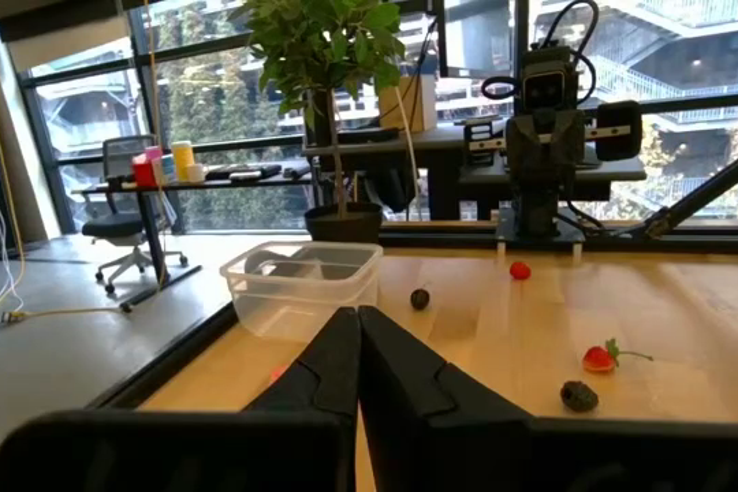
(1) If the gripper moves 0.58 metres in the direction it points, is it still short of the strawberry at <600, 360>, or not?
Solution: no
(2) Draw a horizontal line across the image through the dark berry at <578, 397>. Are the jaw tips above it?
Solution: yes
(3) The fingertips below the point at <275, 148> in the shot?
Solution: yes
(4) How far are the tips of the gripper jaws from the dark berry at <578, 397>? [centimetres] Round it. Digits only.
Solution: 33
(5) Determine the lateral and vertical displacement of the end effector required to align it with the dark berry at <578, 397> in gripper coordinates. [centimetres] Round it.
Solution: right: 20; down: 17
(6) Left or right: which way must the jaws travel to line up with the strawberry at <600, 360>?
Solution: right
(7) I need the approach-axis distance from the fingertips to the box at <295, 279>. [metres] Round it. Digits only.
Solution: 0.32
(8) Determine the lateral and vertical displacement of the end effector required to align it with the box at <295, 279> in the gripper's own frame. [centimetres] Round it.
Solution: left: 3; down: 13
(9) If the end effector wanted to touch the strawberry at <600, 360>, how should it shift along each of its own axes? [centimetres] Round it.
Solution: right: 25; down: 17; forward: 25
